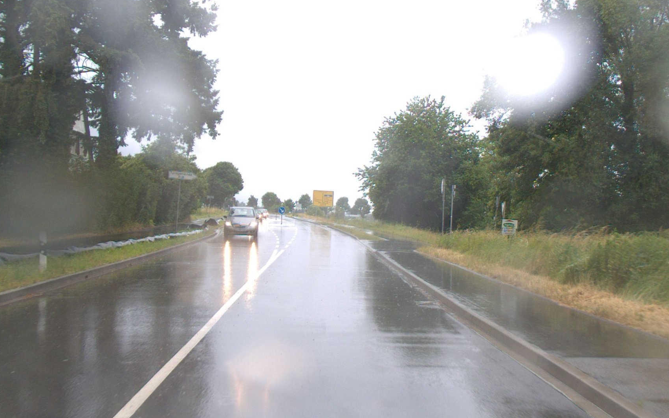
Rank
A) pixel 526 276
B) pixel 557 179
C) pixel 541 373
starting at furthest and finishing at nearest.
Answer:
1. pixel 557 179
2. pixel 526 276
3. pixel 541 373

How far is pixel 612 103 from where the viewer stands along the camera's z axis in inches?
1453

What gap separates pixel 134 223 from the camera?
32104 mm

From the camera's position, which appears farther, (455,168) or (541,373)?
(455,168)

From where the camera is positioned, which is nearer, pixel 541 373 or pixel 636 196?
pixel 541 373

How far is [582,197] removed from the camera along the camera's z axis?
1627 inches

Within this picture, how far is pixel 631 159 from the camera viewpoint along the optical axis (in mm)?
35852

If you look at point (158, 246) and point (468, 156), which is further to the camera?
point (468, 156)

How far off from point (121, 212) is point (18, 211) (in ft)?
14.4

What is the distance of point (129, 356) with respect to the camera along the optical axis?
259 inches

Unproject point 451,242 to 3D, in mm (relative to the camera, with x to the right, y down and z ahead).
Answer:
(4634, 1282, 25135)

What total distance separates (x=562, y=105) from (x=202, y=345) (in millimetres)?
32860

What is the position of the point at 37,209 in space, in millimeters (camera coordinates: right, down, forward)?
(-12145, 27, 26184)

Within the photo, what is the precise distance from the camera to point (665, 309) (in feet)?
29.7

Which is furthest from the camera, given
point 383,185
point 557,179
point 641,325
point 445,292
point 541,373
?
point 383,185

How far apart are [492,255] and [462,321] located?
31.3 feet

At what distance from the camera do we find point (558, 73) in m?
35.1

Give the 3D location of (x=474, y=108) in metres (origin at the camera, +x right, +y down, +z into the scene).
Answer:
(9.35, -6.35, 42.09)

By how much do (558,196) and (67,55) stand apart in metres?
26.0

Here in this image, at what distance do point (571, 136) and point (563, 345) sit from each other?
31411 millimetres

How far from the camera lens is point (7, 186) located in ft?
83.8

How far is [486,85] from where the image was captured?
42350 millimetres

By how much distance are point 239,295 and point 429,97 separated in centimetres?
5899
